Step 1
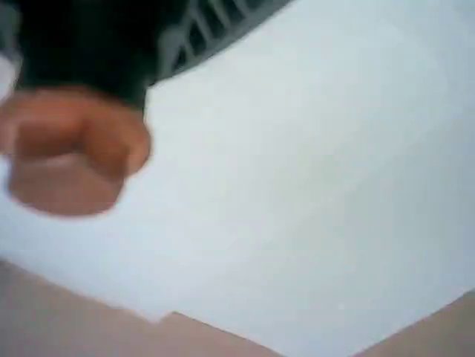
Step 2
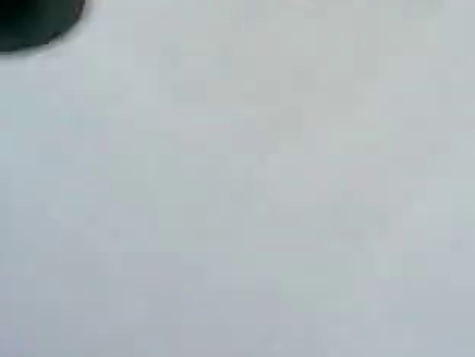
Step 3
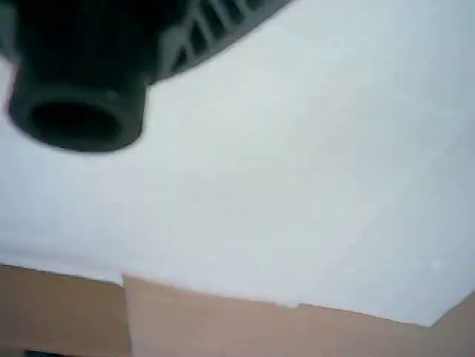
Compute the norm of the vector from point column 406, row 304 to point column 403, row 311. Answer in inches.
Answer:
0.2
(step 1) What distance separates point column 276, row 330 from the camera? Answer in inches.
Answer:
8.5
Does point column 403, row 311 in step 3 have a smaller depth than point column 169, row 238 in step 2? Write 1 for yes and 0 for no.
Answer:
1
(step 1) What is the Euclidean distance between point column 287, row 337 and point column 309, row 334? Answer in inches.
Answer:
0.6
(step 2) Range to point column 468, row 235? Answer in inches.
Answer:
9.9
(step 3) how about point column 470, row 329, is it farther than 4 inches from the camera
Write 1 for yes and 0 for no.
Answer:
1
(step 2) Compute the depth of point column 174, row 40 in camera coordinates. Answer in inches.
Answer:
9.1
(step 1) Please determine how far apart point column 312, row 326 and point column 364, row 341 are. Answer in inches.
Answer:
1.2
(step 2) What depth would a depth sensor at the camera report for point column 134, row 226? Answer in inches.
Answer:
9.8
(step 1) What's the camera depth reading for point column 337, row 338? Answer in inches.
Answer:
8.2
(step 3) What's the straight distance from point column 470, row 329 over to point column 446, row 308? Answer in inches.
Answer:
0.6
